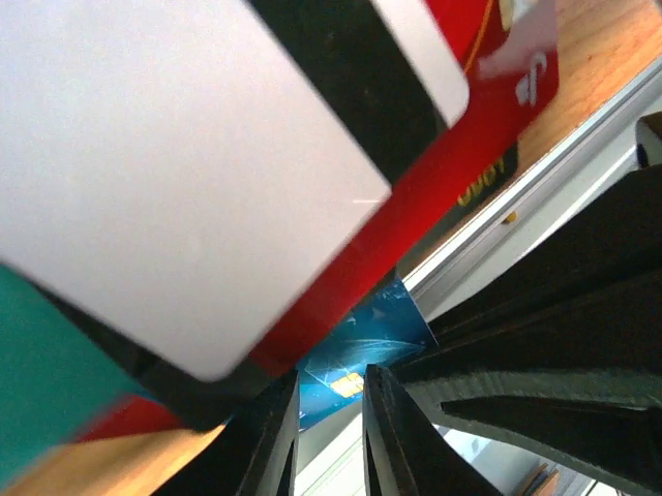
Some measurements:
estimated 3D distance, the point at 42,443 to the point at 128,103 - 5.8 centimeters
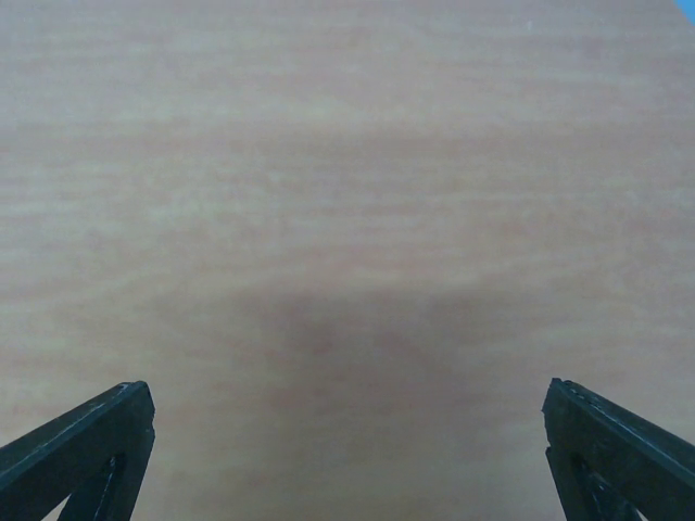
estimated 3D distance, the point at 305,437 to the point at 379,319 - 5.1 centimeters
